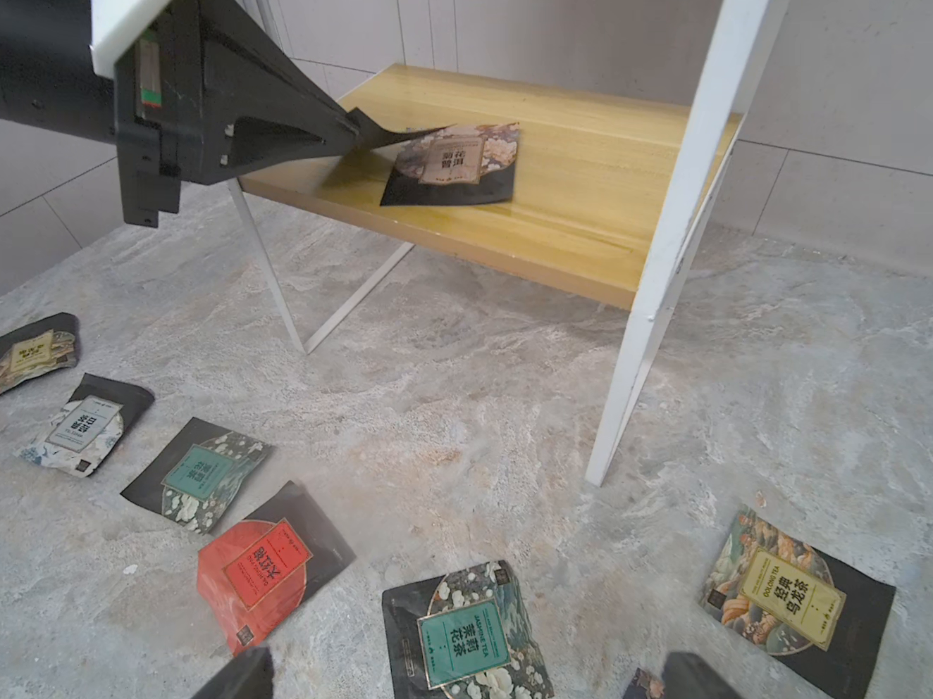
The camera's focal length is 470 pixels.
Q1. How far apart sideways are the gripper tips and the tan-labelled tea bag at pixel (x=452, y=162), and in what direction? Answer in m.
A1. My estimate is 0.011 metres left.

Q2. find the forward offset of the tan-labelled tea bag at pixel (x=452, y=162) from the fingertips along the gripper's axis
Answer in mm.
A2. 275 millimetres or so.

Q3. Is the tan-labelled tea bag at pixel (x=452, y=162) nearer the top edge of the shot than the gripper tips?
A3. Yes.

